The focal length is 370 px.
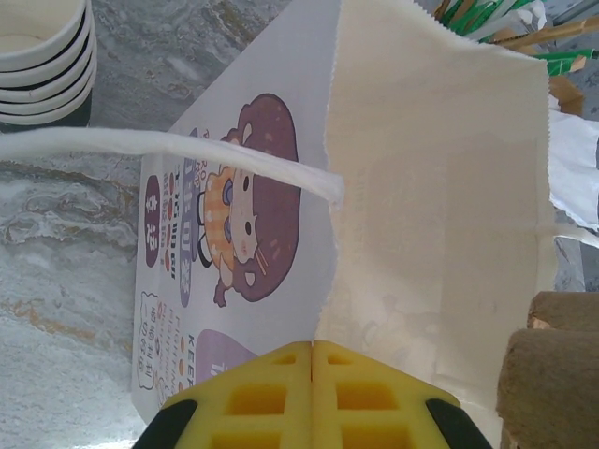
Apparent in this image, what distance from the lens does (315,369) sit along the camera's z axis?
0.075 meters

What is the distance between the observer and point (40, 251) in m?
0.300

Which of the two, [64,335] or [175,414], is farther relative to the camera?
[64,335]

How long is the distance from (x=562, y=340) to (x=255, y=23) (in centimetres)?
43.8

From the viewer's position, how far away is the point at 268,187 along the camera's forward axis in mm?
118

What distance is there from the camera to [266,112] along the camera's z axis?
12.2 cm

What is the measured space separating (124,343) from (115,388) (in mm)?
37

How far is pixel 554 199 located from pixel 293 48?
51.8cm

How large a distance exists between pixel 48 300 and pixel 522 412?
33.9 cm

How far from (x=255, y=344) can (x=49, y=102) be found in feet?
0.656

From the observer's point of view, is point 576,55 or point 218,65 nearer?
point 576,55

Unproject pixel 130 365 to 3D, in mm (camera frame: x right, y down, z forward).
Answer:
(-151, 122, 317)

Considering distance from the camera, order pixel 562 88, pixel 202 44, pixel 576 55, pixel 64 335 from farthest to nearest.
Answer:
pixel 562 88
pixel 202 44
pixel 576 55
pixel 64 335

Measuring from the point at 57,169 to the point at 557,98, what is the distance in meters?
0.728

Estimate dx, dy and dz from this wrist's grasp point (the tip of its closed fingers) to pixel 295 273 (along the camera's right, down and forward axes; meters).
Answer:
(-0.004, -0.021, 0.013)

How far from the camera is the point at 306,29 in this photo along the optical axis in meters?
0.109

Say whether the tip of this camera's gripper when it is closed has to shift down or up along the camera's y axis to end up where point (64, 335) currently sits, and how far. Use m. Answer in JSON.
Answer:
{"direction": "down", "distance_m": 0.056}

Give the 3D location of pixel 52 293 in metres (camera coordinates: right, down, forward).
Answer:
(-0.207, 0.056, 0.300)

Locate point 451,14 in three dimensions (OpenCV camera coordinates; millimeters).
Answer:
(143, -204, 352)

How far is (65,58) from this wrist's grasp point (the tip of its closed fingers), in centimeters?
20.8

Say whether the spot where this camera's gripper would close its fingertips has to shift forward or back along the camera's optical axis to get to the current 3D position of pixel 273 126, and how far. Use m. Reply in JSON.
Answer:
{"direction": "forward", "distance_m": 0.024}

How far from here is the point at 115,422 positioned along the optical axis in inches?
12.07

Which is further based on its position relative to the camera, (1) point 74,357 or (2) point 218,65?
(2) point 218,65

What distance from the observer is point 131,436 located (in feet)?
1.017

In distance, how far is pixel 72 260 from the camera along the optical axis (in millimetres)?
309

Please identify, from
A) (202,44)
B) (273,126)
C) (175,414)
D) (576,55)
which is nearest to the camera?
(175,414)

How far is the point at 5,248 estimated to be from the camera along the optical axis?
0.951 ft
